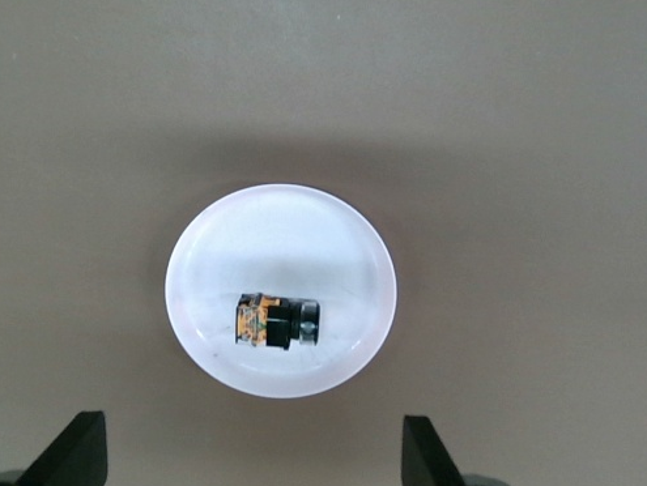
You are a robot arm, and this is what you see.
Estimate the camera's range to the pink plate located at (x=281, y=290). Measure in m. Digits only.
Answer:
0.419
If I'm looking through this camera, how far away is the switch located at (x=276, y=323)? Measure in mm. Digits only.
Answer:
395
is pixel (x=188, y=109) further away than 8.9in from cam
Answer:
Yep.
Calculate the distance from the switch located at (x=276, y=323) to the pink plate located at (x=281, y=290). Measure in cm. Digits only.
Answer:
3.3
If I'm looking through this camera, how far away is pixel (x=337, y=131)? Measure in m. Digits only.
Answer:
0.386
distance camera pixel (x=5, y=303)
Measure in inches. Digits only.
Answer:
16.3
